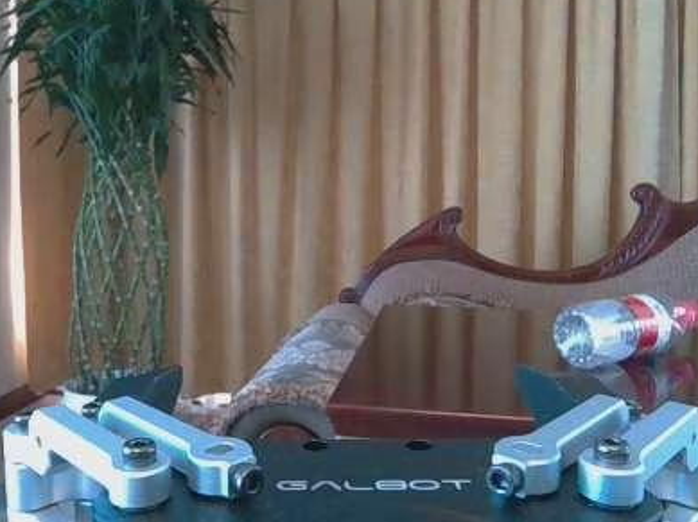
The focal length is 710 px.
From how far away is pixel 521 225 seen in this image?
265.6 cm

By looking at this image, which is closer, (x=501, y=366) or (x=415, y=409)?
(x=415, y=409)

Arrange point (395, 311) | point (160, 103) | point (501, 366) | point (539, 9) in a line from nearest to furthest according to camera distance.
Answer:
1. point (501, 366)
2. point (395, 311)
3. point (160, 103)
4. point (539, 9)

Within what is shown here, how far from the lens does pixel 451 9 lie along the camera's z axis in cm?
260.0

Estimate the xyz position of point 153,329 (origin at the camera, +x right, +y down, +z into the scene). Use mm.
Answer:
(-626, 217, 2252)

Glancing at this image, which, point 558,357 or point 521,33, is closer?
point 558,357

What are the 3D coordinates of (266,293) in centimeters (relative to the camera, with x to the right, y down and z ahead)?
(-33.1, 12.7, 282.9)

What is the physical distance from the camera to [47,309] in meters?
2.93

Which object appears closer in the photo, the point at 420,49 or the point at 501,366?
the point at 501,366

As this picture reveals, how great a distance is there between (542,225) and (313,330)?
1200 mm

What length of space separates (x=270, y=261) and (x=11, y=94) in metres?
1.26

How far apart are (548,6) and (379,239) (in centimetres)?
106.0

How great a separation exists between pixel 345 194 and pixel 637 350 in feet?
6.78

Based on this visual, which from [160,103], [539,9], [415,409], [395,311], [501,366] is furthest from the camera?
[539,9]

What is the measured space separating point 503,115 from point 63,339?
2.00 metres

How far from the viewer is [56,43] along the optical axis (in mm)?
2005

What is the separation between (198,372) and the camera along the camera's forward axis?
9.187ft

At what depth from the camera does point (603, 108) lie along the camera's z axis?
2.53 m

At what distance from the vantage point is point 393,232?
8.921 feet

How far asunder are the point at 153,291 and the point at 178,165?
73.6 centimetres

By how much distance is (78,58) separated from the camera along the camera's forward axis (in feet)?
6.53

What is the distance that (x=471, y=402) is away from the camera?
2.085 feet

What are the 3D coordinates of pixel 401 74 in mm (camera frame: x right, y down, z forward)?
(197, -710, 2659)
